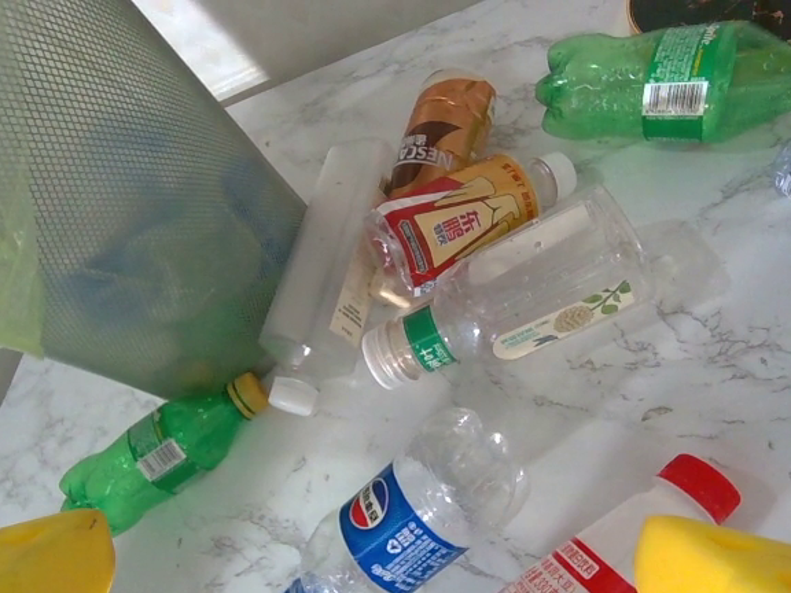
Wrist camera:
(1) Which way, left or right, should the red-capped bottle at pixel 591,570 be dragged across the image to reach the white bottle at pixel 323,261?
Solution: left
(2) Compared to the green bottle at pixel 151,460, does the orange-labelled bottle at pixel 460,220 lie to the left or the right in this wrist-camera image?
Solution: right
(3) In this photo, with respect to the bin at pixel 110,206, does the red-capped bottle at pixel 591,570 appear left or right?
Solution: right
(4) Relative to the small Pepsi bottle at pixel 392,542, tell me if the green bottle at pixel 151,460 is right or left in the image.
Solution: left
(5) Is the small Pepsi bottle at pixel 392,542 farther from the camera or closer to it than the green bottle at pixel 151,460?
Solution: closer
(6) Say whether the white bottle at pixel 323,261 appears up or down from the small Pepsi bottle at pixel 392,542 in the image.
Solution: up
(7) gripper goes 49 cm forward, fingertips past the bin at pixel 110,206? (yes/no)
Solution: Yes.
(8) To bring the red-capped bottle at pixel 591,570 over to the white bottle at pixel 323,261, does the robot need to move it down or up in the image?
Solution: up
